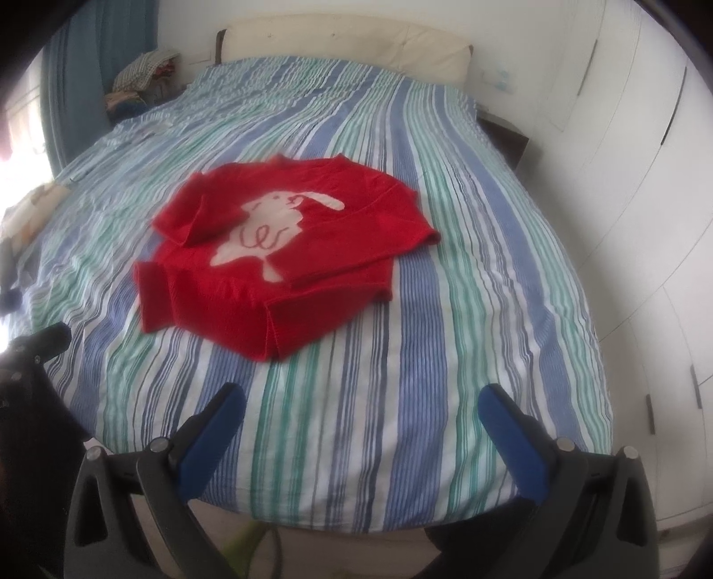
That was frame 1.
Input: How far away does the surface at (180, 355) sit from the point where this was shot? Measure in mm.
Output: 247 millimetres from the camera.
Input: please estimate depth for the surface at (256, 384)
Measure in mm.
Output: It's about 245 millimetres away.
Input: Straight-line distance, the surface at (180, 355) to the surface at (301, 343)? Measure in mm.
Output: About 138 millimetres.
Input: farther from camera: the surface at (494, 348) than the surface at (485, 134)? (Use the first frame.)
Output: No
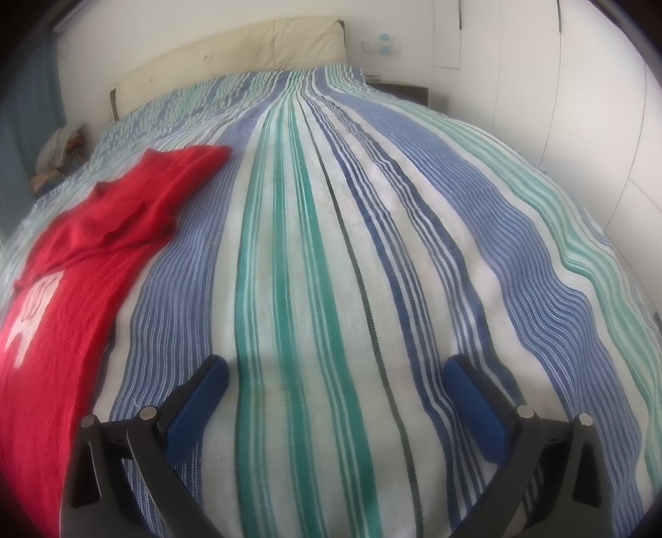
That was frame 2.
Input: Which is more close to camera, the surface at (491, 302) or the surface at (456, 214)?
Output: That would be the surface at (491, 302).
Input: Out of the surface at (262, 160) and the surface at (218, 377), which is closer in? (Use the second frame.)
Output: The surface at (218, 377), by the look of it.
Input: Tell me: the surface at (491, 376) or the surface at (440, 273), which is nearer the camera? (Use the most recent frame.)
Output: That's the surface at (491, 376).
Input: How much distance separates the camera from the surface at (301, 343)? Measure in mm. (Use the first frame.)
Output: Roughly 264 millimetres from the viewpoint.
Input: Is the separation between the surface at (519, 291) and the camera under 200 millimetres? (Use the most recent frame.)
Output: Yes
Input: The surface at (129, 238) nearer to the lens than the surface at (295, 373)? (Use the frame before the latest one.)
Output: No
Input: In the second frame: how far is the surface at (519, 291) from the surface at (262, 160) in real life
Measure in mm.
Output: roughly 235 millimetres
